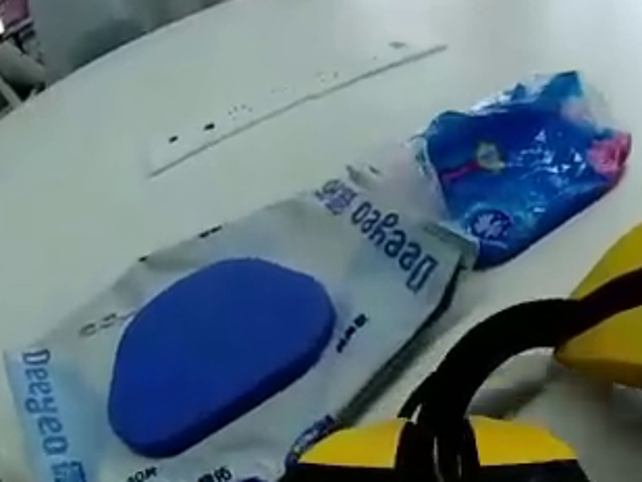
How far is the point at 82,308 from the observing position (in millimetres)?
206

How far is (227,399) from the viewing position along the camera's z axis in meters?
0.16

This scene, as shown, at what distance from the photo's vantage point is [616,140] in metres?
0.21

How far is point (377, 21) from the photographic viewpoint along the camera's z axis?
0.48 m

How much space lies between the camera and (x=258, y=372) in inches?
6.44

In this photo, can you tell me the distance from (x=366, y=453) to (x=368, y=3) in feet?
1.97

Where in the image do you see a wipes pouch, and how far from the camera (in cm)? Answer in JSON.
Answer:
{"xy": [522, 154], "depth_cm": 21.7}

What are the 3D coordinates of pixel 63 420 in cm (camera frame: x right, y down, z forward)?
(-12.2, 7.9, 16.4)

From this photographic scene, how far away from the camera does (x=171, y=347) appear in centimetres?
17.9

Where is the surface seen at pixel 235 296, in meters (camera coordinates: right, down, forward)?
(-0.038, 0.024, 0.192)

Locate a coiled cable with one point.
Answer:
(547,420)

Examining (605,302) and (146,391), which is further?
(146,391)

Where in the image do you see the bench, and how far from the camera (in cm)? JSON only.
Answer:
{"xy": [589, 5], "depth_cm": 44.4}

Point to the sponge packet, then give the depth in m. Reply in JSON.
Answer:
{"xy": [225, 379], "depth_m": 0.164}

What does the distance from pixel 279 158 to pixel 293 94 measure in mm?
100

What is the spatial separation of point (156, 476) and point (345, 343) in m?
0.09

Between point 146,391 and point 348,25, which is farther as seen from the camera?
point 348,25

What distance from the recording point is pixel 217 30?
2.011 ft

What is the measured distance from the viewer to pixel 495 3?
47.4cm

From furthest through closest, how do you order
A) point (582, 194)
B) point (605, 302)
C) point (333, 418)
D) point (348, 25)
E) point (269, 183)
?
point (348, 25) > point (269, 183) > point (582, 194) > point (333, 418) > point (605, 302)

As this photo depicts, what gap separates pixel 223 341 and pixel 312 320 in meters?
0.04
